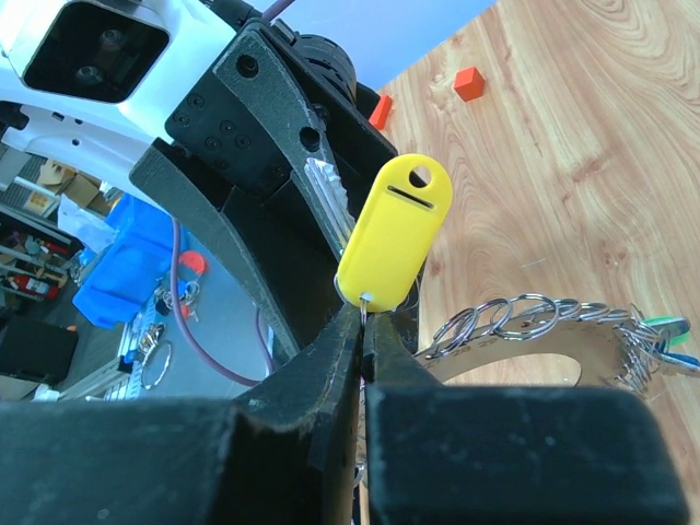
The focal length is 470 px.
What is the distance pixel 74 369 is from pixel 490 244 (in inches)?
157.06

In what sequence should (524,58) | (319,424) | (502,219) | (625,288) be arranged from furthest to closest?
(524,58) → (502,219) → (625,288) → (319,424)

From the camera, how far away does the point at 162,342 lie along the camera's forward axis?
0.823m

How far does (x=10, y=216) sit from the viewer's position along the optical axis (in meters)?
4.114

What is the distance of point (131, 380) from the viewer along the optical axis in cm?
84.3

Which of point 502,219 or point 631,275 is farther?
point 502,219

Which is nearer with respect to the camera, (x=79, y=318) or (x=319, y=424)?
(x=319, y=424)

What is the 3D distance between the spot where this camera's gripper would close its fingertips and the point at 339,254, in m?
0.026

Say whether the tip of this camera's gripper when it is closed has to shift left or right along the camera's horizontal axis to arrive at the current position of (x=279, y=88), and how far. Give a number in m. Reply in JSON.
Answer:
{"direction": "left", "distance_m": 0.029}

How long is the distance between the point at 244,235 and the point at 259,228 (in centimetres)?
1.0

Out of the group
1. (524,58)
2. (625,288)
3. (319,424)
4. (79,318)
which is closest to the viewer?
(319,424)

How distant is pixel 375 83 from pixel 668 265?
1.786ft

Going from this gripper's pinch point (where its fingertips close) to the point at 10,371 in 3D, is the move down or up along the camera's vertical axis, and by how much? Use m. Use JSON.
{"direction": "down", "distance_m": 0.760}

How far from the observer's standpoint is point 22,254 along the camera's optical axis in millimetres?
4429

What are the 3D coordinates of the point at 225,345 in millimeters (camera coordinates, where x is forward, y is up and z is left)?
(686, -118, 176)

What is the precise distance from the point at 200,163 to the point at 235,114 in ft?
0.084

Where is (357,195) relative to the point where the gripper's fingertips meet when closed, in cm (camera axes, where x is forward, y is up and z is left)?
(4.0, 4.4, 0.2)

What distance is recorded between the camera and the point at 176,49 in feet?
0.587

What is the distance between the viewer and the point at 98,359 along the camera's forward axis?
3.403 m

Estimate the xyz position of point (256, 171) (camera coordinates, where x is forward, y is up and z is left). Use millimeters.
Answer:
(198, 38, 38)

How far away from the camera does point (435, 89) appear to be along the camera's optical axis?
602 millimetres

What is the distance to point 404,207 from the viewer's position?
5.30 inches

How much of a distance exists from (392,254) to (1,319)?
5213mm

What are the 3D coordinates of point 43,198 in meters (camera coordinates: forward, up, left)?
(4.095, 0.537, 2.562)

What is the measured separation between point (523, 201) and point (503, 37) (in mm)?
246

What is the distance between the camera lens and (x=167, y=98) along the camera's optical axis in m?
0.186

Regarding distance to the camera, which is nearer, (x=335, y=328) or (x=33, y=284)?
(x=335, y=328)
